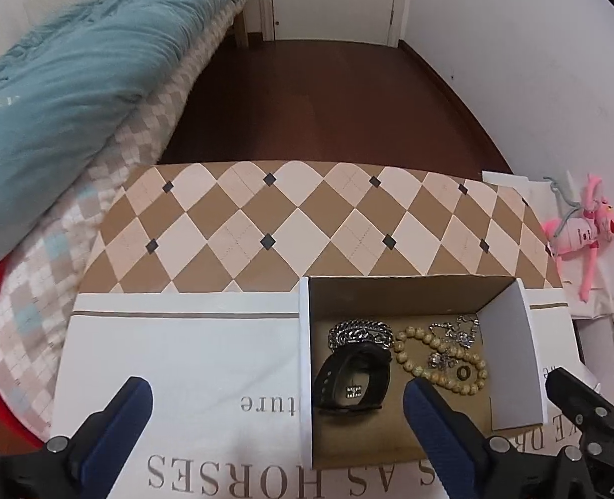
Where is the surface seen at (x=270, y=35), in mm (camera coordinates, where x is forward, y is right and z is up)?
(1697, -201, 1461)

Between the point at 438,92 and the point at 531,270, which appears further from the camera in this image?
the point at 438,92

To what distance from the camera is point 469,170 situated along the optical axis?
1084mm

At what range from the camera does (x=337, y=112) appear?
120.5cm

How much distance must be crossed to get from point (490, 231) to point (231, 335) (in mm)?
308

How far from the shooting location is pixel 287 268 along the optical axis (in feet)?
0.907

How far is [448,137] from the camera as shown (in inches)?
46.75

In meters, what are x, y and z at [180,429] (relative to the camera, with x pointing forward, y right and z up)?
(0.193, -0.097, -0.138)

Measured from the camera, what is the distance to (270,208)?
314 mm

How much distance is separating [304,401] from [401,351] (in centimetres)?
11.5

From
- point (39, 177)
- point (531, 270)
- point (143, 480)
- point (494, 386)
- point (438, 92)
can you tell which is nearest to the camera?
point (143, 480)

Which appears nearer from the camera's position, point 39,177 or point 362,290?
point 362,290

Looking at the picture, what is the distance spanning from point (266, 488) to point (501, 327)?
23.0 centimetres

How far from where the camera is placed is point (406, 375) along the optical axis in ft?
0.741

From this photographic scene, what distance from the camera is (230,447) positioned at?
0.622 feet

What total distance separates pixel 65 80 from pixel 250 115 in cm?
97.5

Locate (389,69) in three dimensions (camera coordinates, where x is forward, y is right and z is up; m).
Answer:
(1.535, 0.504, 1.069)

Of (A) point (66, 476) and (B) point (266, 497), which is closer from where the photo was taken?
(A) point (66, 476)

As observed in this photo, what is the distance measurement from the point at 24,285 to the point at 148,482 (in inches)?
9.21

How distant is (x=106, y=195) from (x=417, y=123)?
1.262 m

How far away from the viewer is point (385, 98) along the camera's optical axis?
1316 millimetres

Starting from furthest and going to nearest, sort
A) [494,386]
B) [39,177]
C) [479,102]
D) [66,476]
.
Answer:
[479,102]
[39,177]
[494,386]
[66,476]

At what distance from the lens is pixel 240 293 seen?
261 mm
